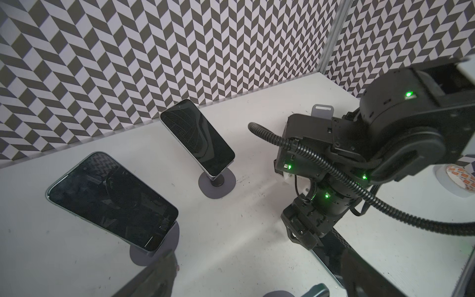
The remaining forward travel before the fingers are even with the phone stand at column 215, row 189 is 0.26 m.
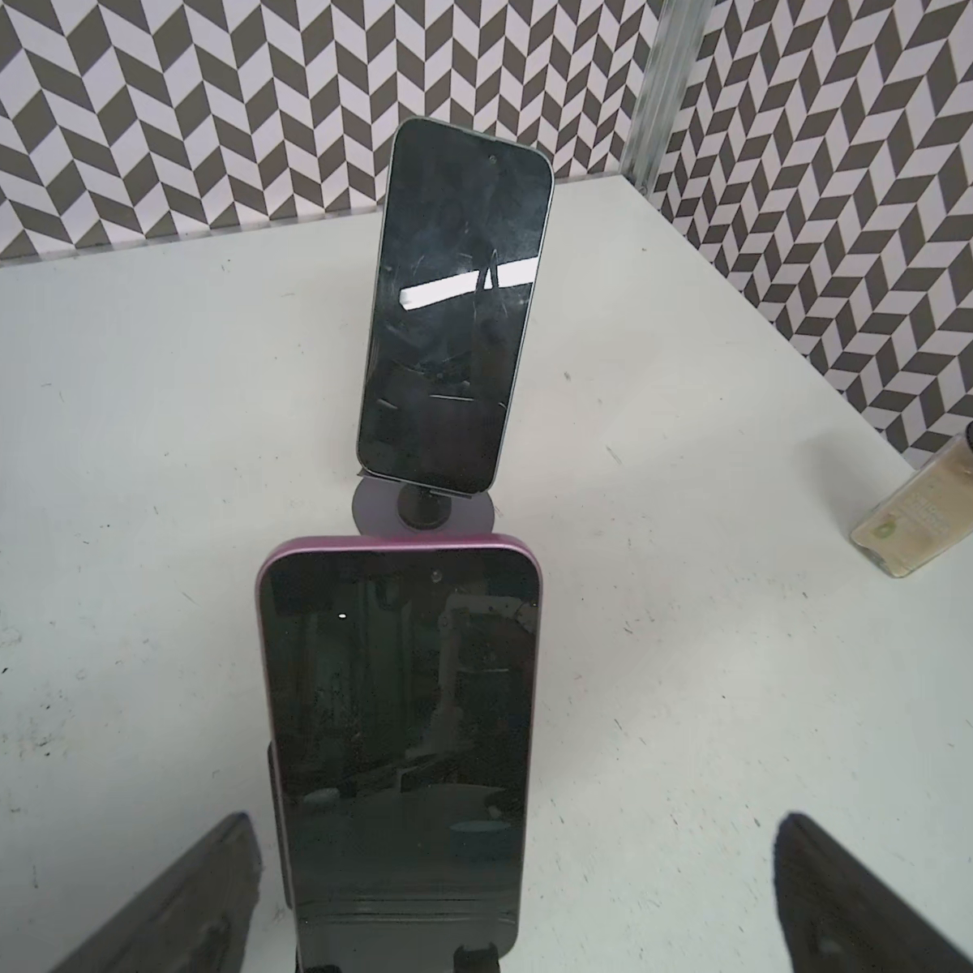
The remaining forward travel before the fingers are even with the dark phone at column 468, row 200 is 0.21 m.
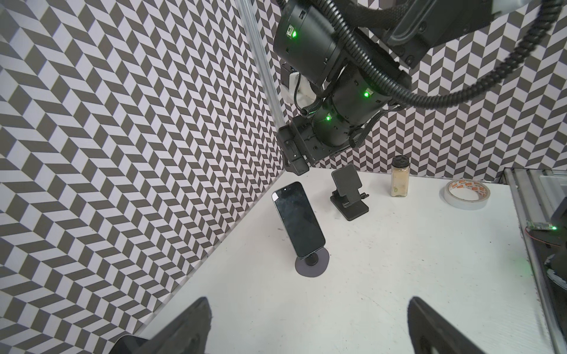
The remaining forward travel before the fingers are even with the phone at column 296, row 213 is 0.30 m.
